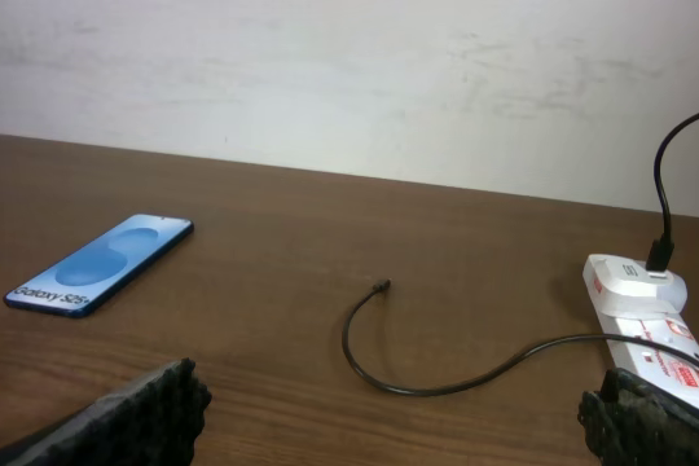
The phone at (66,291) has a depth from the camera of 350 mm.
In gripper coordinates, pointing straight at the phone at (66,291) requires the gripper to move down.
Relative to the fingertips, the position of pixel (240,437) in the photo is lower.
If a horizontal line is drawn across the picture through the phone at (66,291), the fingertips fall below it.
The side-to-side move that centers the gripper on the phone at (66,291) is 283 mm to the left.
